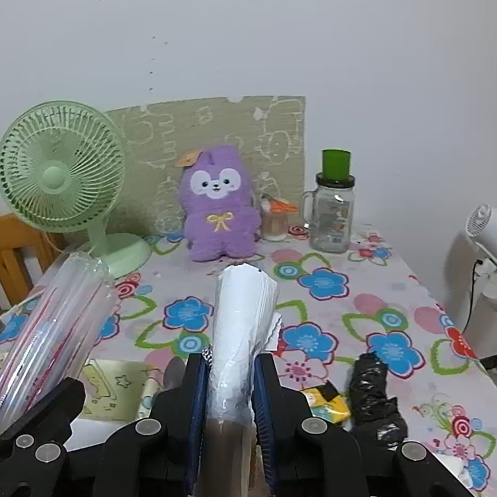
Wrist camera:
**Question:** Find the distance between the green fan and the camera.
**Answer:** Approx. 39.6 centimeters.

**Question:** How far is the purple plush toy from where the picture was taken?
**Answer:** Approx. 56.0 centimeters.

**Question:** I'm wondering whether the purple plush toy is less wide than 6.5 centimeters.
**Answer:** No.

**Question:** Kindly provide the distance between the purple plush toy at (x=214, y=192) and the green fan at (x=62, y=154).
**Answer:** Approx. 27.0 centimeters.

